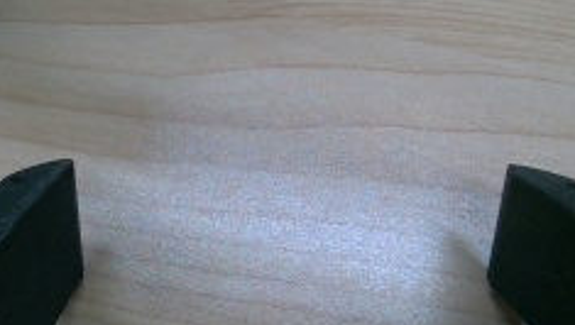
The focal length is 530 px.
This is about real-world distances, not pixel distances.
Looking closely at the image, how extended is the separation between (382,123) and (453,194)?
0.056 feet

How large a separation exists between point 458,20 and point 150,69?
62 mm

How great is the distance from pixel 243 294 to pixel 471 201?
0.133 ft

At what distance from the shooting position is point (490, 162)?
0.312 ft

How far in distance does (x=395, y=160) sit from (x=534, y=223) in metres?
0.030

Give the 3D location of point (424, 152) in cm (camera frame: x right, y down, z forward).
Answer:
(2.3, -0.2, 9.5)

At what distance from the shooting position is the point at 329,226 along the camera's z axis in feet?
0.283

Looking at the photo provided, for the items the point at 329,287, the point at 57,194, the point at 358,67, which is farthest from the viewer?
the point at 358,67

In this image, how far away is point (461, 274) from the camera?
8.5 cm

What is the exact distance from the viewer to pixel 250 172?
0.089 metres

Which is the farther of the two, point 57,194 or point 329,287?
point 329,287

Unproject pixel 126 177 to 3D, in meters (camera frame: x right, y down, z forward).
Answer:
(-0.027, 0.002, 0.087)

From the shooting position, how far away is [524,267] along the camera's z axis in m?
0.069

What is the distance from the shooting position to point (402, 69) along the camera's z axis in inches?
4.06

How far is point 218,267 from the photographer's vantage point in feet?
0.266

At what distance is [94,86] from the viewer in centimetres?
9.4

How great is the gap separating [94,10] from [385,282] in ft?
0.246

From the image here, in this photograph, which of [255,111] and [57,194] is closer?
[57,194]

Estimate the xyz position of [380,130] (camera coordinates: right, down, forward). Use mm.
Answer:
(16, -6, 96)

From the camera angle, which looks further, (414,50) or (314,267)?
(414,50)

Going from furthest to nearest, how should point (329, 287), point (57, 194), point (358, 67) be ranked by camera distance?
1. point (358, 67)
2. point (329, 287)
3. point (57, 194)

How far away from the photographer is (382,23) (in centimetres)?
10.8

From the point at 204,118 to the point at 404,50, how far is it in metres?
0.042
